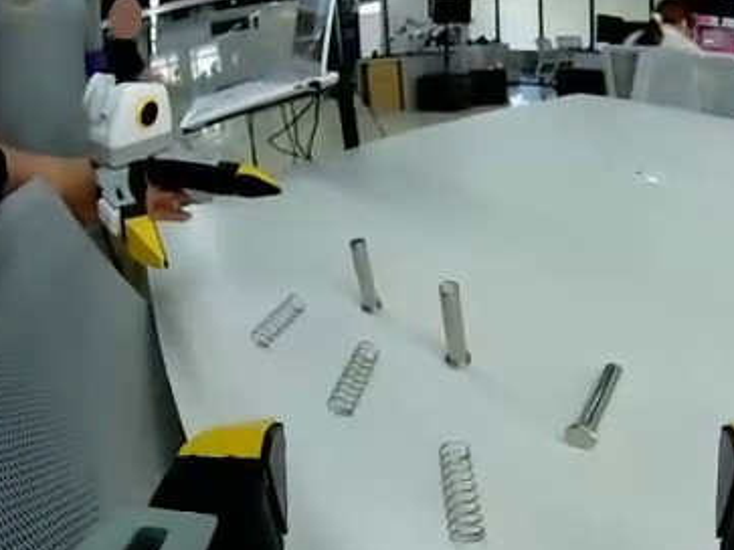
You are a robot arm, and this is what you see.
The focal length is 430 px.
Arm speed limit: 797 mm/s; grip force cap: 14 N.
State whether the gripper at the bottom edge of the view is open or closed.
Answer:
It is open.
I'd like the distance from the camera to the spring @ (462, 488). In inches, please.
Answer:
7.4 in.
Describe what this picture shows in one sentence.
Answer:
A gripper camera looks over a white table holding three coiled metal springs and three metal pins with flat heads, with another black and yellow gripper at the left and a room in the background.
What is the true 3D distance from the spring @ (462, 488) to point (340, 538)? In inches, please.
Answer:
2.6 in.
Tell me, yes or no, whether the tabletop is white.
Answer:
Yes, the tabletop is white.
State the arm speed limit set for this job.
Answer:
The arm speed limit is 797 mm/s.
